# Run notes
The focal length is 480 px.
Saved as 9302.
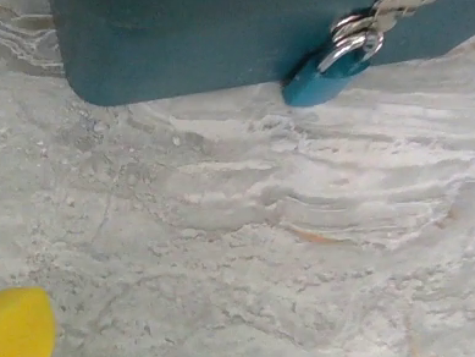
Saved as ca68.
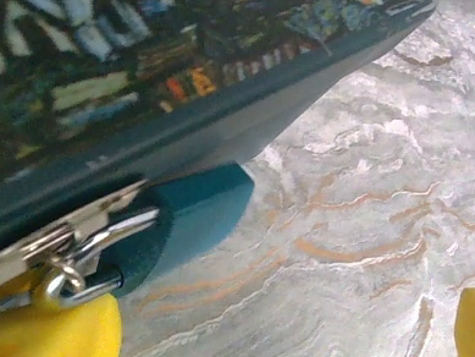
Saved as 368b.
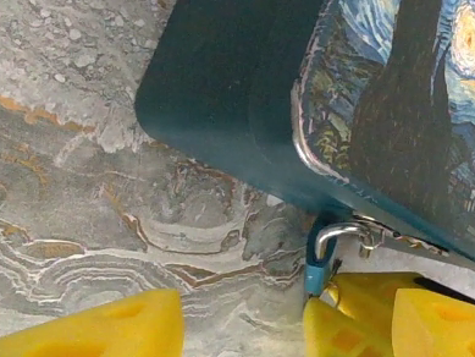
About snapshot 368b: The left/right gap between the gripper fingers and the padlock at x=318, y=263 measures 1.3 centimetres right.
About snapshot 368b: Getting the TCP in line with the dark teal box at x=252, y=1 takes 0.9 centimetres left and 4.9 centimetres up.
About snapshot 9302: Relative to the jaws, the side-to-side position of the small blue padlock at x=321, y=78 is 1.2 centimetres right.
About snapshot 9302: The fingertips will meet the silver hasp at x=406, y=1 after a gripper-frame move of 3.3 centimetres right, 4.8 centimetres up and 6.7 centimetres forward.
